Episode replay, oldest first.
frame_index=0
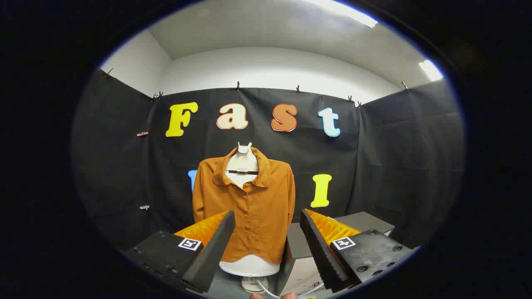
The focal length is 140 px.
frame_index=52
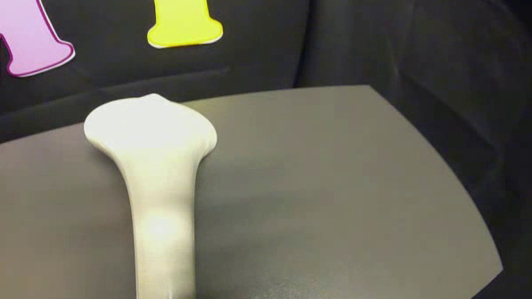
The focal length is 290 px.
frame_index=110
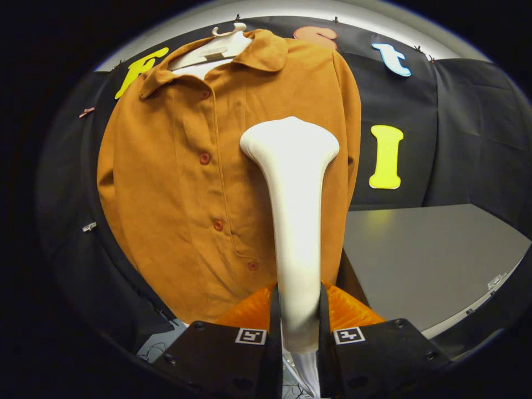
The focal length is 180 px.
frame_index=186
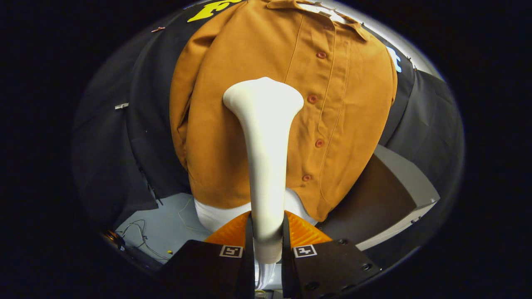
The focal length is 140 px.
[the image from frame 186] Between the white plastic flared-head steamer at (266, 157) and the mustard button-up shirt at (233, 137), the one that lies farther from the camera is the mustard button-up shirt.
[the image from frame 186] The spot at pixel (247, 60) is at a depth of 14.8 cm.
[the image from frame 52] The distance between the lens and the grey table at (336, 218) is 22.9 cm.
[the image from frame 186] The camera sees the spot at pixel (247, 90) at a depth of 13.9 cm.
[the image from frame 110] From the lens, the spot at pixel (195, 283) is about 25.6 cm away.
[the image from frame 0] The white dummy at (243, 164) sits 55.1 cm from the camera.
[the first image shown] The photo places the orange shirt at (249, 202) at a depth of 51.7 cm.
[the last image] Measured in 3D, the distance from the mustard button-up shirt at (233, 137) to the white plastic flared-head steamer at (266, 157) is 10.3 cm.
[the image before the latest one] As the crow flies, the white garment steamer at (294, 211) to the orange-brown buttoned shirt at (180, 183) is 17.3 cm.
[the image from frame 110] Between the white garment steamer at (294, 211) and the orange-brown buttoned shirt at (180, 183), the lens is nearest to the white garment steamer.
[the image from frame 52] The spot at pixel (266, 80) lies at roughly 79.0 cm from the camera.
